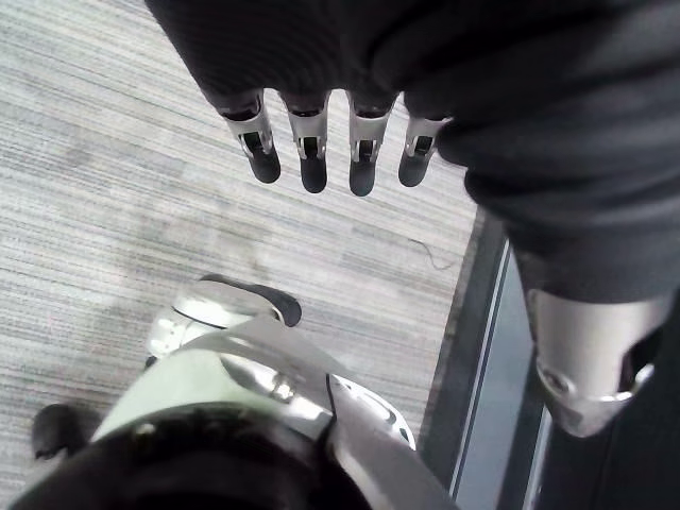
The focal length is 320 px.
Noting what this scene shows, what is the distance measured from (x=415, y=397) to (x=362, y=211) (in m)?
0.386

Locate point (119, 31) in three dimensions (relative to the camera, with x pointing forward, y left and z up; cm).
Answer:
(51.4, 36.8, 37.1)

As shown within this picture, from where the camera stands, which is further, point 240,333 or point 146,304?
point 146,304

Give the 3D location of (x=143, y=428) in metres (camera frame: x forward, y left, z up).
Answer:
(0.109, 0.069, -0.055)

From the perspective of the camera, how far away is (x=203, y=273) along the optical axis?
21.60 inches

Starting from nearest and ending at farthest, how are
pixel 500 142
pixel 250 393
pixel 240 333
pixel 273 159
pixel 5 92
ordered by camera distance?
pixel 500 142 → pixel 250 393 → pixel 273 159 → pixel 240 333 → pixel 5 92

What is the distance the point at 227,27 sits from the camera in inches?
2.66

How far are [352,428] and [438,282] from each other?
0.576 m

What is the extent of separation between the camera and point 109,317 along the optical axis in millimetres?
511

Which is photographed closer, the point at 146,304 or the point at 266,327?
the point at 266,327

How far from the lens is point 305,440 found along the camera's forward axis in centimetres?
11.5

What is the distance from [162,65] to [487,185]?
649mm

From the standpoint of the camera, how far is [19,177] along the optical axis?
0.478 m

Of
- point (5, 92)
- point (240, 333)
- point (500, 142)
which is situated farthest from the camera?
point (5, 92)

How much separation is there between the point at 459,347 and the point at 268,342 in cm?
54.1

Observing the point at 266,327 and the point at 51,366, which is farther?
the point at 51,366

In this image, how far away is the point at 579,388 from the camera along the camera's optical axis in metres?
0.084

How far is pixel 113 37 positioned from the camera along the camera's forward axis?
51.1 centimetres

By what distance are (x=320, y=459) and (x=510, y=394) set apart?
21.99 inches

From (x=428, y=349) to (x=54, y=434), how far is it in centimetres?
61.5

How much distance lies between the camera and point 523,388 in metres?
0.572

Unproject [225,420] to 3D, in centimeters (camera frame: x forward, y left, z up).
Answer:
(11.5, 4.4, -5.5)

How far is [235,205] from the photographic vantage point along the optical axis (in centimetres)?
56.2
